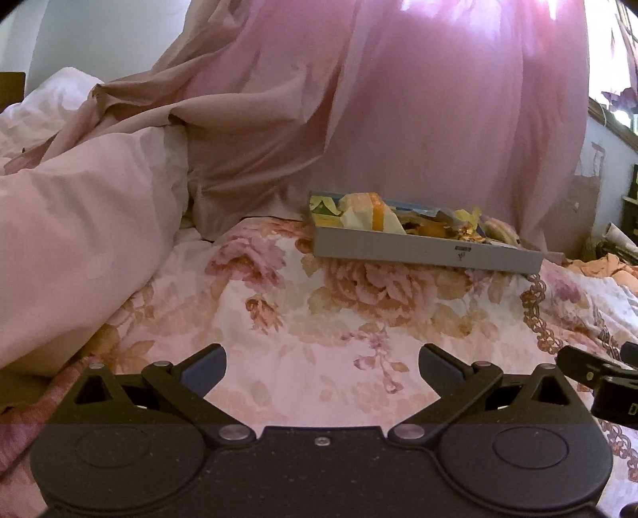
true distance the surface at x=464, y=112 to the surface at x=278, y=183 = 43.5 cm
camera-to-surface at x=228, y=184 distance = 46.3 cm
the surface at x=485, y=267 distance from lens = 35.5 cm
